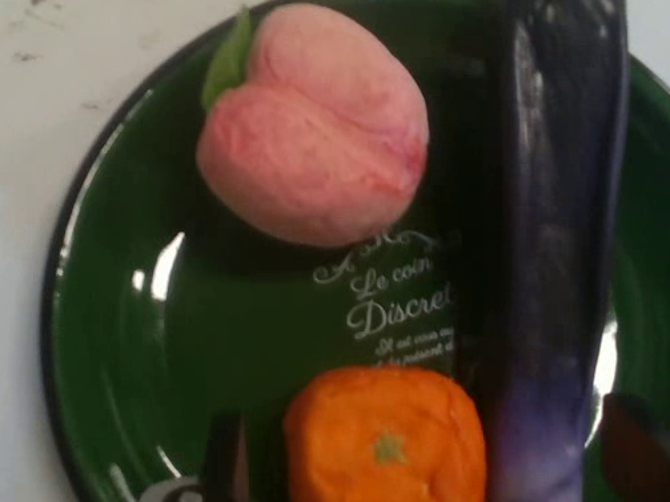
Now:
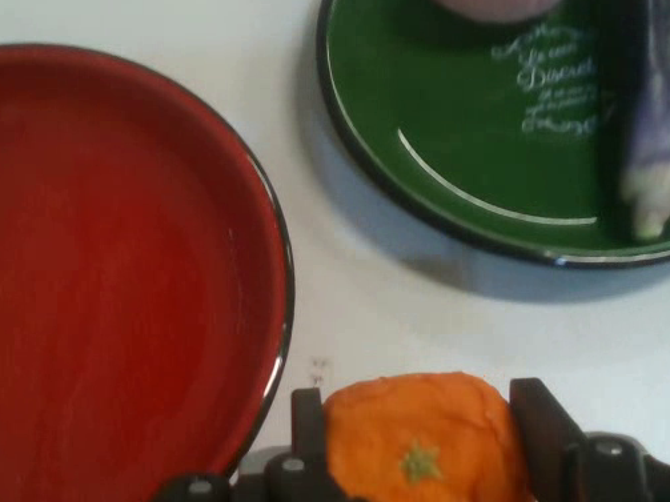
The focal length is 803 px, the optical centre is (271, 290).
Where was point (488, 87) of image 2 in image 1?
[306, 336]
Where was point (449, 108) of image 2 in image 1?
[252, 375]
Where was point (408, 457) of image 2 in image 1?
moved
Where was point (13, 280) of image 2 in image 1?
out of view
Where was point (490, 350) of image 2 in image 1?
out of view
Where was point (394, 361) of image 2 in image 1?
out of view
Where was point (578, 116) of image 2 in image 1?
hidden
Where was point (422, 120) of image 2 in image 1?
[214, 398]
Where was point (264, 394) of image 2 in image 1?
out of view
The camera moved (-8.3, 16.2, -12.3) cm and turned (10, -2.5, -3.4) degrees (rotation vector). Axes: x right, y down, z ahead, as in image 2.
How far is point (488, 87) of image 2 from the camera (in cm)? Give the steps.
Same point in image 1: (306, 336)
Lens distortion: small
With the camera's turn undone = (306, 336) rotated by (-10, 2.5, 3.4) degrees = (336, 483)
Disparity in y = 483 - 87 = 396 px
Pixels from centre = 483 - 290 = 193 px
Depth = (focal length * move down - pixels from centre * move ahead) / disparity = (803 * 16.2 - 193 * (-12.3)) / 396 = (13008.6 - (-2373.9)) / 396 = 15382.5 / 396 = 38.8 cm
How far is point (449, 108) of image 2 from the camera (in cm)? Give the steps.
Same point in image 1: (252, 375)
Lens distortion: small
With the camera's turn undone = (252, 375) rotated by (-10, 2.5, 3.4) degrees = (278, 521)
Disparity in y = 521 - 108 = 413 px
Pixels from centre = 521 - 290 = 231 px
Depth = (focal length * move down - pixels from centre * move ahead) / disparity = (803 * 16.2 - 231 * (-12.3)) / 413 = (13008.6 - (-2841.3)) / 413 = 15849.9 / 413 = 38.4 cm
